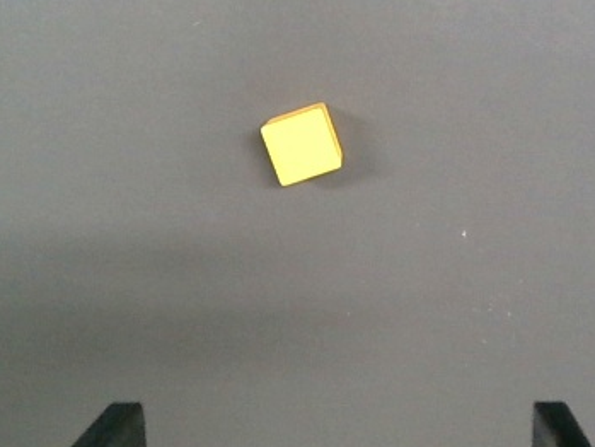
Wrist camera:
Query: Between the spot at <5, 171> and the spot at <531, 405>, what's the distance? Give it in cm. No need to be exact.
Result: 51
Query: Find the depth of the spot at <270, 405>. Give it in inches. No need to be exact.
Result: 25
